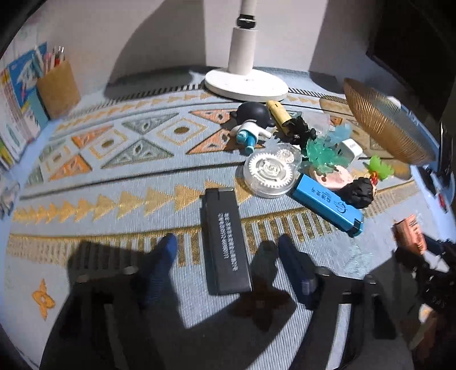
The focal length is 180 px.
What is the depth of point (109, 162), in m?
0.163
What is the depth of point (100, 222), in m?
0.123
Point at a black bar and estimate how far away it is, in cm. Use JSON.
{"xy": [225, 242], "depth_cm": 11.6}
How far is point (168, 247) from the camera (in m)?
0.095
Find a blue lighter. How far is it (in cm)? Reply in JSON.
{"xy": [327, 206], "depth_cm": 13.5}
